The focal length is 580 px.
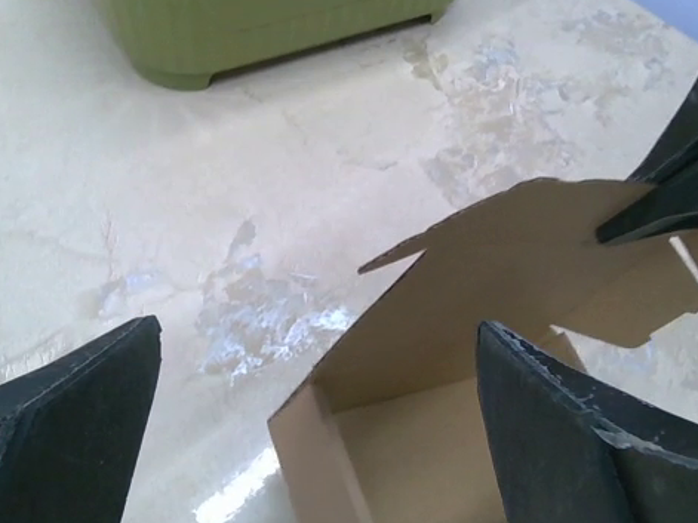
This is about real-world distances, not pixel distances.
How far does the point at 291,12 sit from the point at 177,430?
1.038 ft

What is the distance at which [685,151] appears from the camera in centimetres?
17.5

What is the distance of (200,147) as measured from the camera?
0.446 m

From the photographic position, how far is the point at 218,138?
1.487 feet

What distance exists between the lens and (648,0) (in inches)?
26.52

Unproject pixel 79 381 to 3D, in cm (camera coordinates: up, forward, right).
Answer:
(-2.1, 10.3, -4.8)

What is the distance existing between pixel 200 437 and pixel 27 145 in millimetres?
258

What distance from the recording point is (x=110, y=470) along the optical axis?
11.8cm

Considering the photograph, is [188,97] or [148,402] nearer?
[148,402]

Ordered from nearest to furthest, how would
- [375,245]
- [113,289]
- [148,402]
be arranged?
[148,402] < [113,289] < [375,245]

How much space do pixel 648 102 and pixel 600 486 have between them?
0.570m

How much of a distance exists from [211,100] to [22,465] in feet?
1.396

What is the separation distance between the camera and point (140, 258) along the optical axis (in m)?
0.390

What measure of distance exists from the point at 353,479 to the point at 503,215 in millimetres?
126

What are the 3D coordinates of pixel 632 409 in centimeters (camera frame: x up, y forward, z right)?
(-2.3, 9.0, 4.4)

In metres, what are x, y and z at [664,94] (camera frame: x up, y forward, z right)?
(0.166, 0.563, 0.314)

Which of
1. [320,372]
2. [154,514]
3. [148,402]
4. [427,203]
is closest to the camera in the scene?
[148,402]

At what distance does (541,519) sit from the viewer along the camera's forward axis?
10.1 centimetres

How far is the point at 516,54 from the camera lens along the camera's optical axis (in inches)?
22.12

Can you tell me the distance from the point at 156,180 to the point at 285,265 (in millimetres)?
119

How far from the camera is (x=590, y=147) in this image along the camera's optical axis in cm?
50.9

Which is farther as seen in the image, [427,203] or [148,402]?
[427,203]

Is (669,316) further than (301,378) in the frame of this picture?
No
